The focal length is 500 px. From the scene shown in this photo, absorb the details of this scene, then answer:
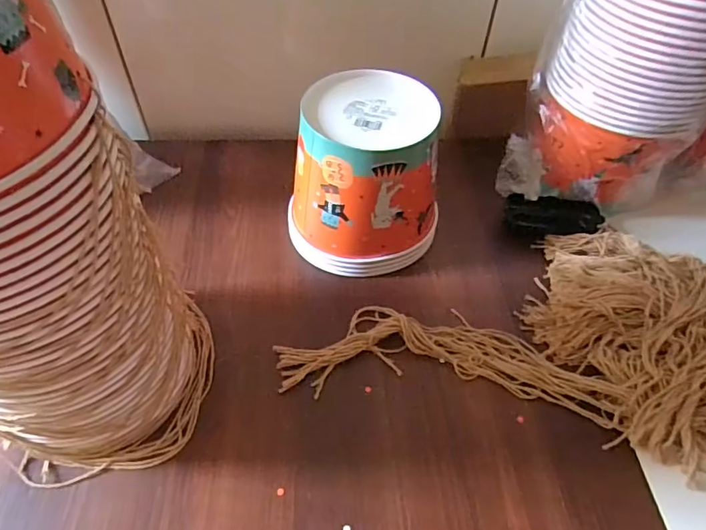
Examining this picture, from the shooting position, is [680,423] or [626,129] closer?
[680,423]

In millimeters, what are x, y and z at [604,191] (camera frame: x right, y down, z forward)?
(287, -84, 570)

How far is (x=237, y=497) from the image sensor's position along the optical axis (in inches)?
15.55

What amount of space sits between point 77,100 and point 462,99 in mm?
497

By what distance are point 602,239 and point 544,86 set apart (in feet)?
0.596

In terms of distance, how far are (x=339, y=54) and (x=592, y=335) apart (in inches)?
22.80

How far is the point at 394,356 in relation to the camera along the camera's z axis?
47.7cm

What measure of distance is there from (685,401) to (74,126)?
19.39 inches

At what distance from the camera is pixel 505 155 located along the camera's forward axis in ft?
2.139

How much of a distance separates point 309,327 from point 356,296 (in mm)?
61

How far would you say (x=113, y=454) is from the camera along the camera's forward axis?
0.409m

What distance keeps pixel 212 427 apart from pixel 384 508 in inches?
6.23

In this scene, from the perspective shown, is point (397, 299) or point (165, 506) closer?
point (165, 506)

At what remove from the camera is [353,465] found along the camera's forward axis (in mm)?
415

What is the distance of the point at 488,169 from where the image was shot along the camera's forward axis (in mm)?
646

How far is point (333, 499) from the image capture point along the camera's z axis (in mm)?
397

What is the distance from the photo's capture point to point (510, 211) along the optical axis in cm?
60.0

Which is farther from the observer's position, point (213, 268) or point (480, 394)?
point (213, 268)

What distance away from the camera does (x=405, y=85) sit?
50.5 cm

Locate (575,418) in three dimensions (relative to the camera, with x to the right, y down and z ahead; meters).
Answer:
(0.198, 0.136, 0.445)

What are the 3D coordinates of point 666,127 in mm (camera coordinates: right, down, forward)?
(303, -133, 483)
